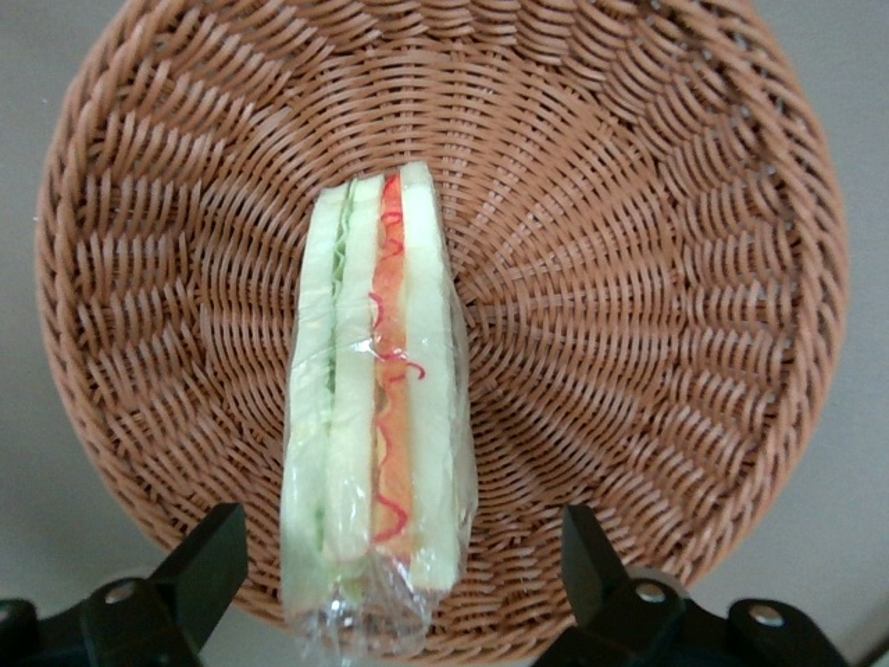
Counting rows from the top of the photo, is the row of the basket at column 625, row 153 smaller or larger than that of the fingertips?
smaller
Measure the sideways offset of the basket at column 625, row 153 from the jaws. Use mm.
right by 84
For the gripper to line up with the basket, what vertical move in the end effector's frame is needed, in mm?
up by 117
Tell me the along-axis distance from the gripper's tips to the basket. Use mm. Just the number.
73
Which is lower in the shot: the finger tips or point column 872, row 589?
point column 872, row 589
